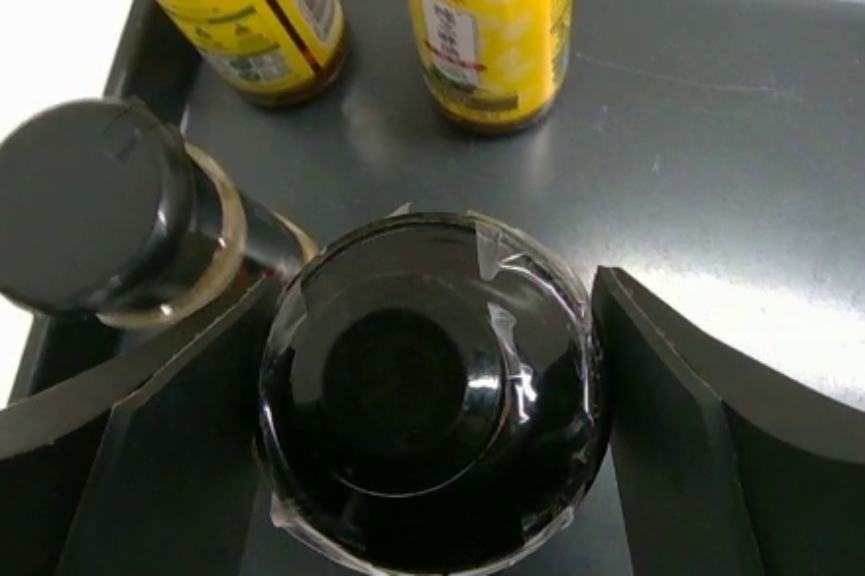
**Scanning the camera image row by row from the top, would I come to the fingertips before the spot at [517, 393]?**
Yes.

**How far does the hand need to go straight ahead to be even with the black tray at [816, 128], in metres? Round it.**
Around 0.09 metres to go.

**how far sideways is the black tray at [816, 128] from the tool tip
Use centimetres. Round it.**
Best guess: 11 centimetres right.

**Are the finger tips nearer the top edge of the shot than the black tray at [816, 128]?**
No.

